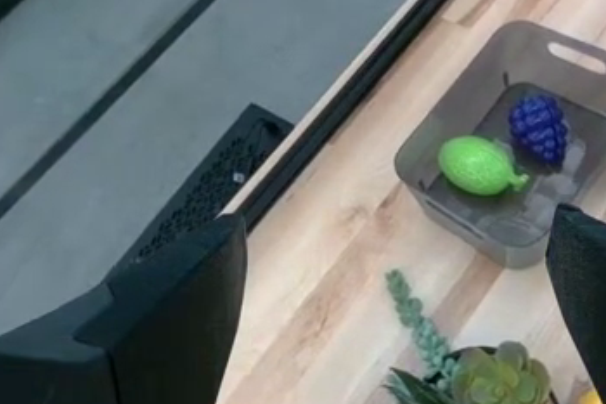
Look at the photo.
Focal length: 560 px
Input: Working up from the photo's lower edge, would the potted plant at (480, 401) be met sooner than the light green fruit at (477, 163)?
a. no
b. yes
Output: b
Input: If this image were displayed mirrored, would the potted plant at (480, 401) show up on the right or left half?
a. left
b. right
Output: a
